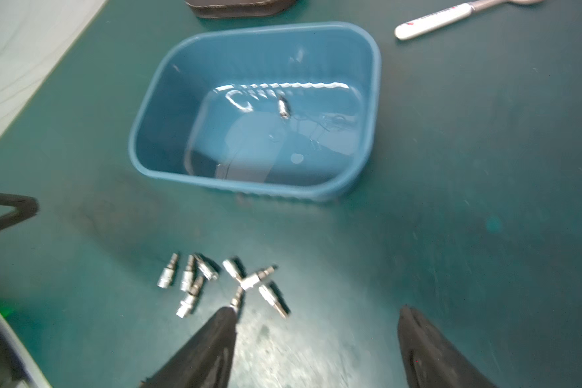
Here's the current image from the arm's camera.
> Is the white-handled spoon at a distance of less than 74 cm from the tips of the gripper fingers? Yes or no?
yes
> how far forward must the claw go to be level with the blue storage box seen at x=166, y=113
Answer in centimeters. A rough figure will do.
22 cm
> In image terms, is the blue storage box left of the end effector? Yes or no?
yes
